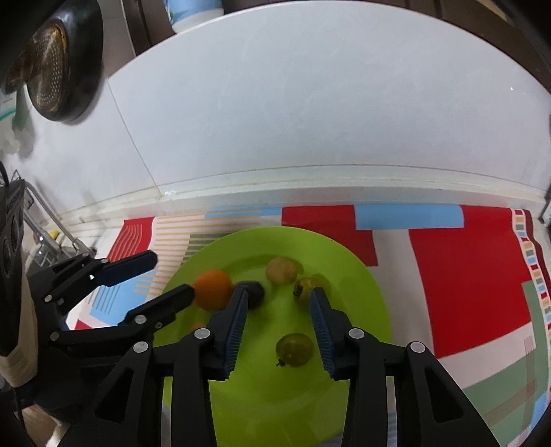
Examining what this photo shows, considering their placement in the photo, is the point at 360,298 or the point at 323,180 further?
the point at 323,180

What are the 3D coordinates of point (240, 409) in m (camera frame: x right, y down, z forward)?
(-0.030, 0.137, 0.125)

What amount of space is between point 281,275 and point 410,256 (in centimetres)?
14.0

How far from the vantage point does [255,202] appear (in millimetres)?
258

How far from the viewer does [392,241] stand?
21.3cm

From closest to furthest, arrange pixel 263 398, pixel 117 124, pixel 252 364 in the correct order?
1. pixel 263 398
2. pixel 252 364
3. pixel 117 124

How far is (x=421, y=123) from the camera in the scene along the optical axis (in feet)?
0.534

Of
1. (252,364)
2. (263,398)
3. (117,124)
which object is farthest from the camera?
(117,124)

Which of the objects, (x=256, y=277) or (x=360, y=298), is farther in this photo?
(x=256, y=277)

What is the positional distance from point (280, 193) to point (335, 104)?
0.120m

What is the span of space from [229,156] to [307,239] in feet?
0.429

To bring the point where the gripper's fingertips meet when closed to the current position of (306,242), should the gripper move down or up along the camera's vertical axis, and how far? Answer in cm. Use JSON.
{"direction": "up", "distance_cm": 3.0}

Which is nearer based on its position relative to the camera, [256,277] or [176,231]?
[256,277]

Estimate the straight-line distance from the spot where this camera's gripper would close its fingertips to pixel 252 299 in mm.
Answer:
54

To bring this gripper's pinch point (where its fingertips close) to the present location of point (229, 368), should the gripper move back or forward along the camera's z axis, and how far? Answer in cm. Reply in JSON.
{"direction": "back", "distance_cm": 6.3}

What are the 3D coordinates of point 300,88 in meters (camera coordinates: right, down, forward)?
(0.021, -0.139, 0.163)

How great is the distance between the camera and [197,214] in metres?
0.279

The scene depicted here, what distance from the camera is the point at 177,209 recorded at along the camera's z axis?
28.4 cm

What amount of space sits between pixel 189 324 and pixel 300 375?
113 millimetres

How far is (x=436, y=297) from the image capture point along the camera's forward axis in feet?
0.528

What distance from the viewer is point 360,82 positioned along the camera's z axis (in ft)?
0.482

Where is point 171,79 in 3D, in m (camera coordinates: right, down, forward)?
(-0.112, -0.165, 0.155)

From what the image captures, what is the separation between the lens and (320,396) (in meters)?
0.123

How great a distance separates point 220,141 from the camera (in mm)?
216

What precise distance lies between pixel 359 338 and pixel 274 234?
0.166 m

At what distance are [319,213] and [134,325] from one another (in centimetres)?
21.1

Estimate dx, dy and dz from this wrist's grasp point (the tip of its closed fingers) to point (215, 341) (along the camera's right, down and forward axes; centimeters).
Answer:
(-2.6, 0.4, -5.6)
